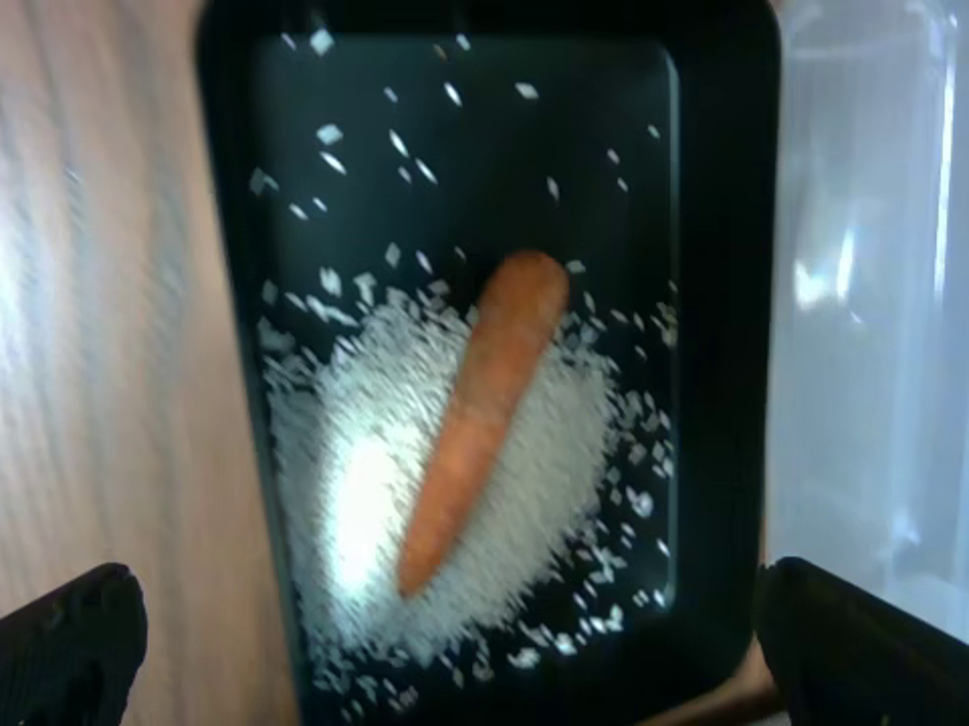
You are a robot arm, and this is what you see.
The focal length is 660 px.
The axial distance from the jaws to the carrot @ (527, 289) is 0.132 metres.
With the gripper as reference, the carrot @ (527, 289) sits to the right.
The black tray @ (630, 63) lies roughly 0.216 metres from the fingertips.
